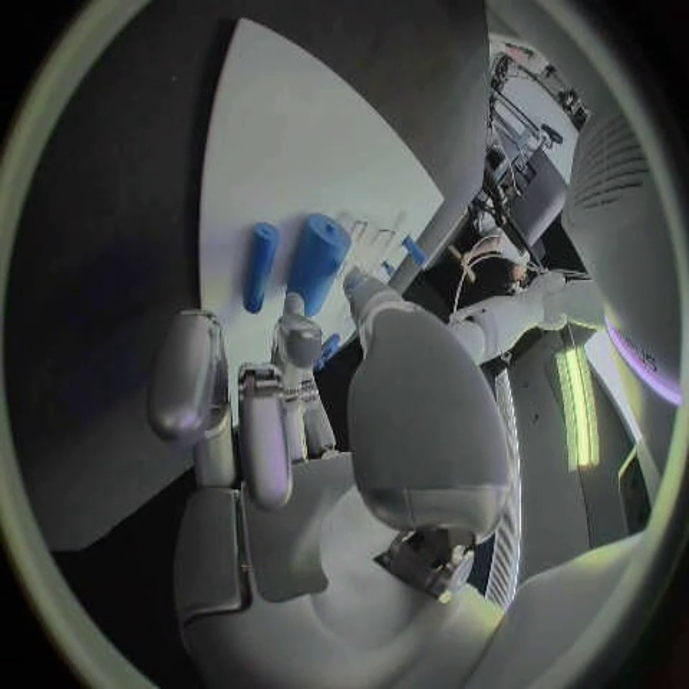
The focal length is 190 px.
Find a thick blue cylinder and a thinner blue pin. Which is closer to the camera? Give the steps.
Thick blue cylinder: at (319, 261), depth ≈ 12.3 cm
Thinner blue pin: at (259, 267), depth ≈ 10.1 cm
Compare the depths: 10.1 < 12.3
Answer: thinner blue pin
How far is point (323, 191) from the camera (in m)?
0.11
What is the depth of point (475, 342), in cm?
33.9
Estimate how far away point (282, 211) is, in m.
0.10
